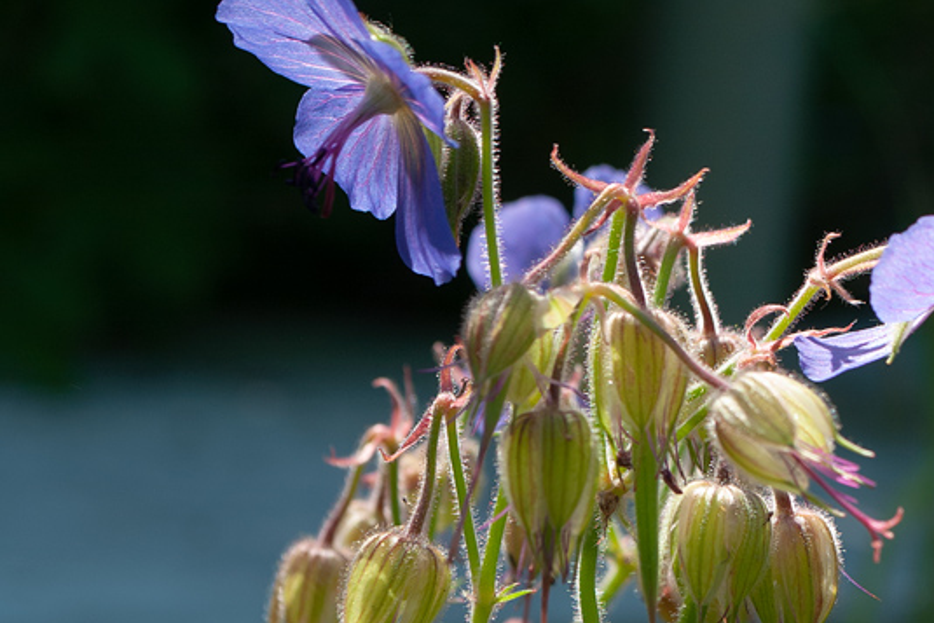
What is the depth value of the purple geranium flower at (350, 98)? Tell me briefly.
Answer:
The estimated depth of the purple geranium flower at (350, 98) from the camera is 227 mm.
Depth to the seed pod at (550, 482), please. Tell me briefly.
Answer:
In this image, the depth of the seed pod at (550, 482) is roughly 195 mm.
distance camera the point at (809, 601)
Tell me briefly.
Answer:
From the lens, the point at (809, 601) is about 205 mm away.
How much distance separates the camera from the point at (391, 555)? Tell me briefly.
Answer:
Relative to the camera, the point at (391, 555) sits at a depth of 210 mm.
